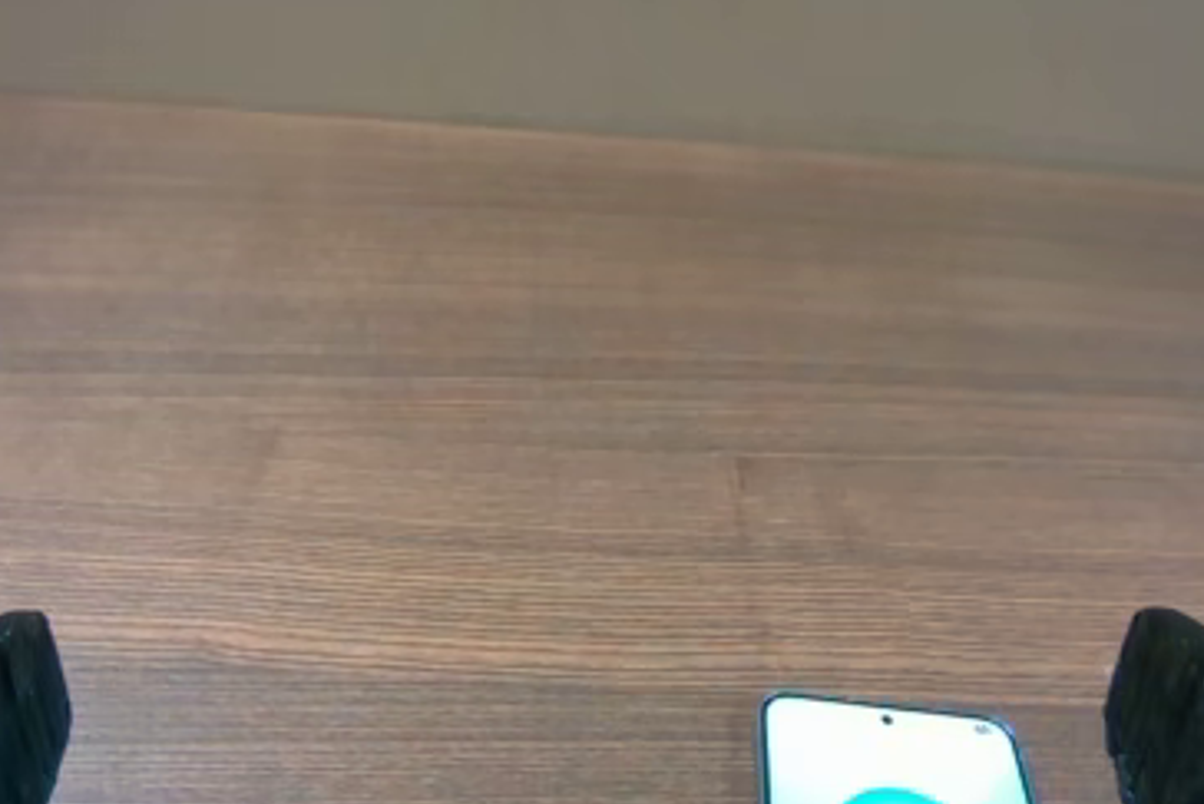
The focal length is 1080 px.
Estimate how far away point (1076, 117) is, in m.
0.635
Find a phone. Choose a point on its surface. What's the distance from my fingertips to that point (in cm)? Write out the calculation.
Where the fingertips would meet: at (583, 666), depth ≈ 9.5 cm
Phone: at (898, 785), depth ≈ 27.0 cm
Ahead = object depth - fingertip depth = 27.0 - 9.5 = 17.5 cm
Right of the fingertips ≈ 7.8 cm
Down from the fingertips ≈ 9.3 cm
Straight-line distance = √(ahead² + right² + down²) = √(17.5² + 7.8² + 9.3²) = 21.3 cm
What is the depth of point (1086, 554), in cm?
36.2
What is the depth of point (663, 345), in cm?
44.7
